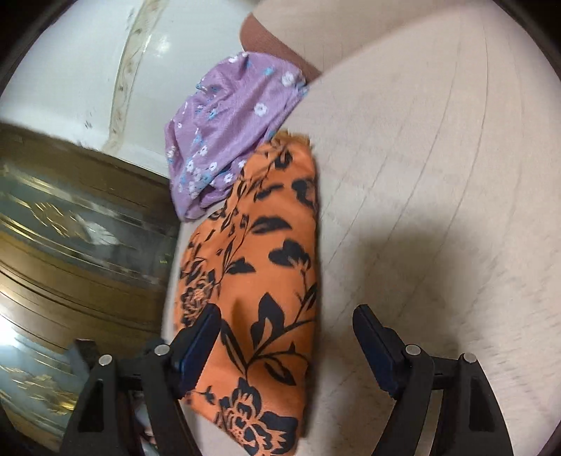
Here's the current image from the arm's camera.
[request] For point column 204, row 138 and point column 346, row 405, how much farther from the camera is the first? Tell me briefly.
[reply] Roughly 24.2 centimeters.
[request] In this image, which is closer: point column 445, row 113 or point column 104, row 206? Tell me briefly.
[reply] Point column 445, row 113 is nearer.
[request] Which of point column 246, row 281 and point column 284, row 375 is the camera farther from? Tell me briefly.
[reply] Looks like point column 246, row 281.
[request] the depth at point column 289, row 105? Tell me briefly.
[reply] About 30.5 centimeters from the camera.
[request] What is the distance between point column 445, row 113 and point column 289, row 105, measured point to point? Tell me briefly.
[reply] 27.2 centimeters or so.
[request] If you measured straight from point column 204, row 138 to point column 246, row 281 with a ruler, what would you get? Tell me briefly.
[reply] The distance is about 32.5 centimeters.
